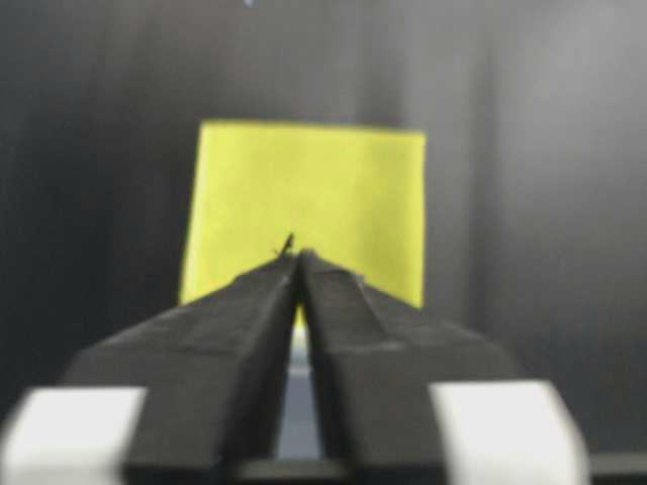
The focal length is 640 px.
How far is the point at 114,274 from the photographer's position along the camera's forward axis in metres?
0.415

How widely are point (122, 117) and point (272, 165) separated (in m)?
0.112

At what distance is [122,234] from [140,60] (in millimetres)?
129

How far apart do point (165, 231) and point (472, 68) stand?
0.805ft

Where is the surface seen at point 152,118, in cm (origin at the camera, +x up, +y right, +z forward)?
(8.3, -11.1, 44.5)

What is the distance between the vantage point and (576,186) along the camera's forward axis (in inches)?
17.33

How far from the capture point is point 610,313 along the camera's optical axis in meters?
0.416

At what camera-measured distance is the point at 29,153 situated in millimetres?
437

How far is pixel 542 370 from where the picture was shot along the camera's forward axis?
0.403 metres

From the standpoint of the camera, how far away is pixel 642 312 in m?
0.417

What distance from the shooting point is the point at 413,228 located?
419mm

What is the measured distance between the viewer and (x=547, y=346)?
408mm

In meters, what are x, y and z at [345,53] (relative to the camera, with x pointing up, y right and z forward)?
(0.133, 0.024, 0.461)

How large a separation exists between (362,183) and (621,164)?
183 mm

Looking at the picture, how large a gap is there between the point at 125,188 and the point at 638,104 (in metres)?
0.364

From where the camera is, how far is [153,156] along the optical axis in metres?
0.438

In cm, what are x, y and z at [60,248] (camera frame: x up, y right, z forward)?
(-0.6, -16.4, 42.0)

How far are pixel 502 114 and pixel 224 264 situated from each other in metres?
0.221
